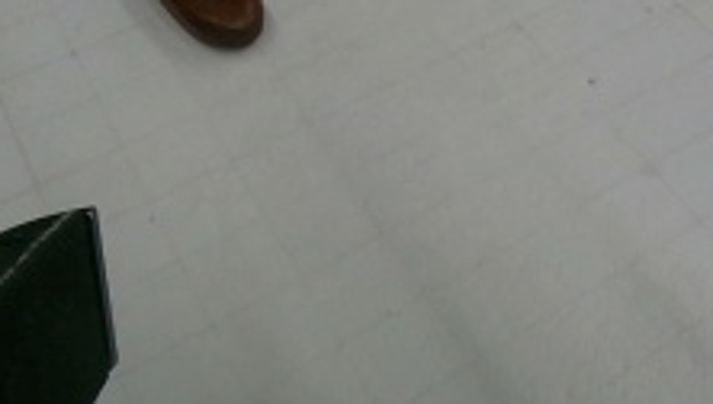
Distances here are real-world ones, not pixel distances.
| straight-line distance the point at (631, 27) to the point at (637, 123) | 35mm |
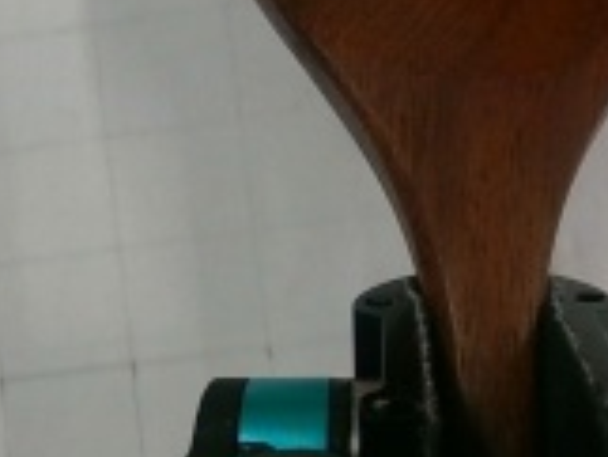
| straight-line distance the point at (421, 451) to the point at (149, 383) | 83mm |
